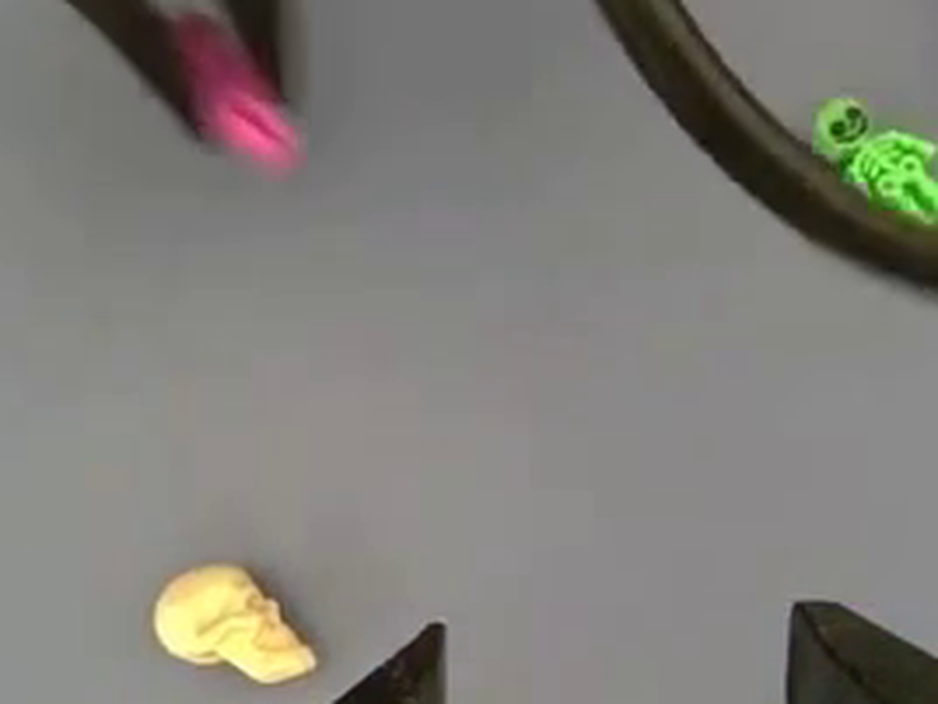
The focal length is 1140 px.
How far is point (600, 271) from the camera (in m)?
0.253
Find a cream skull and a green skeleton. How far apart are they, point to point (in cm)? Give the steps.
Cream skull: at (222, 625), depth ~ 23.1 cm
Green skeleton: at (883, 155), depth ~ 23.9 cm
Difference across the image ~ 16.9 cm
Depth difference = 23.9 - 23.1 = 0.8 cm
Straight-line distance = sqrt(difference across the image**2 + depth difference**2) = sqrt(16.9**2 + 0.8**2) = 16.9 cm
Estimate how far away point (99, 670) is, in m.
0.249
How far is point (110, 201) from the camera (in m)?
0.263
